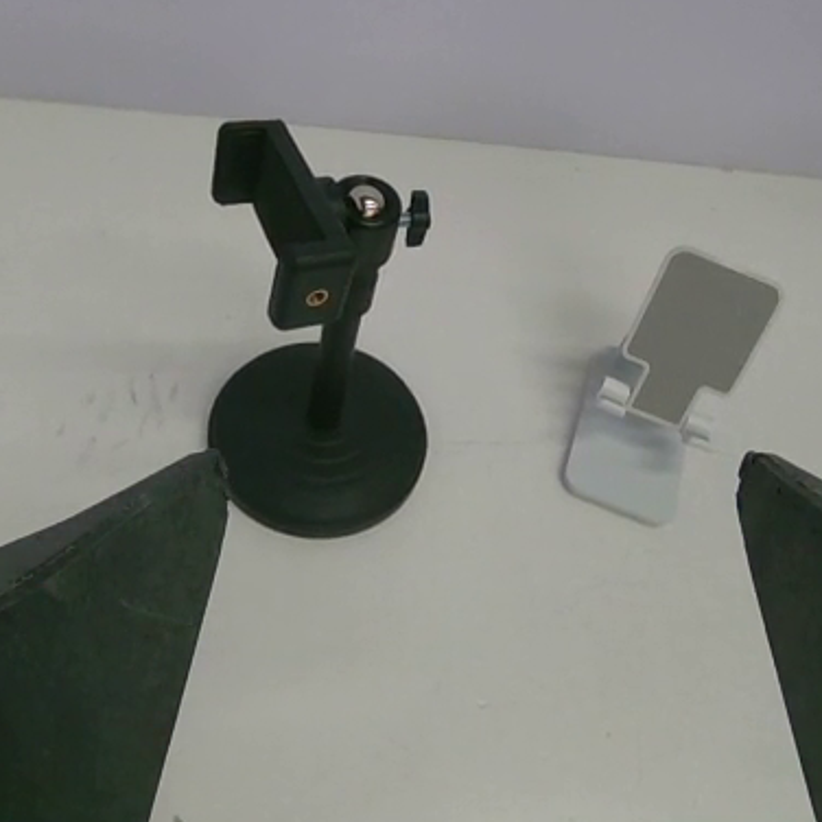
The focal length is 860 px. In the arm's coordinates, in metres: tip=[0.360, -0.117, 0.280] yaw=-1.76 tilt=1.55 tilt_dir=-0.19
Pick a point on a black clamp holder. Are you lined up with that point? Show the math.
Black clamp holder: pixel (318, 431)
Where the gripper would land if lowered straight down: (327, 802)
Error right in the picture ≈ -0.026 m
Error up in the picture ≈ 0.164 m
Picture right, in the arm's axes = (cos(yaw), sin(yaw)) = (cos(-1.76), sin(-1.76)) = (-0.188, -0.982)
Picture up, in the arm's axes = (-sin(yaw), cos(yaw)) = (0.982, -0.188)
Move = error right * picture right + error up * picture up = -0.026 * (-0.188, -0.982) + 0.164 * (0.982, -0.188) = (0.166, -0.005) m
Goal = tip + move = (0.360, -0.117) + (0.166, -0.005) = (0.526, -0.122) m
Distance to move = sqrt(0.166^2 + (-0.005)^2) = 0.166 m
Lined up (within 0.02 m)? 0.166 >= 0.02, so no
